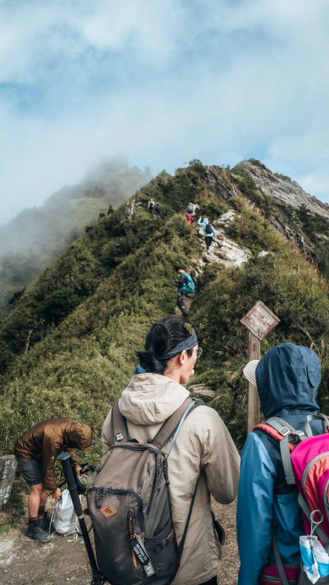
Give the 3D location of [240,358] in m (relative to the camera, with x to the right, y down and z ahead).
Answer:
(1.71, 1.48, 8.08)

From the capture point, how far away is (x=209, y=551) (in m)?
1.84

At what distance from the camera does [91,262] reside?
21.1m

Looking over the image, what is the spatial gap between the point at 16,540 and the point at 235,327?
21.2ft

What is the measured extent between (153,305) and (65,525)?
9138 mm

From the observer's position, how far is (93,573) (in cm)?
243

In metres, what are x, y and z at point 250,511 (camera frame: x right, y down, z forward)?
(0.40, 1.01, 1.64)

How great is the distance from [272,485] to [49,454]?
11.2 feet

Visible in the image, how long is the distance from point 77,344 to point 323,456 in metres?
11.0

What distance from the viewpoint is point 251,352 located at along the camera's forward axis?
5.14 metres

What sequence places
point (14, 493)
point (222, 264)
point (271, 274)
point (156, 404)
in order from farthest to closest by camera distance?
point (222, 264) → point (271, 274) → point (14, 493) → point (156, 404)

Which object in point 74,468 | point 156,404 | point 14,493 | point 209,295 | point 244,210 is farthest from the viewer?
point 244,210

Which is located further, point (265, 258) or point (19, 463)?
point (265, 258)

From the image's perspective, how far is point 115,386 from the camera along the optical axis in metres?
8.28

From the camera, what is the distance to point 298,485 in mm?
1527

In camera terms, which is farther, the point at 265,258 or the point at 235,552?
the point at 265,258

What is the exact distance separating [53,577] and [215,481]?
3277 mm

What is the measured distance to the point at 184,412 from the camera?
5.97ft

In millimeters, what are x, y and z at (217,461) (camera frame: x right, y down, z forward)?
(269, 852, 1799)

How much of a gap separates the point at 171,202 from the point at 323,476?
76.8 feet

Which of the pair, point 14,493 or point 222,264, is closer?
point 14,493

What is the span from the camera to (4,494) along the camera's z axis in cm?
500

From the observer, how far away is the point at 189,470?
178 cm
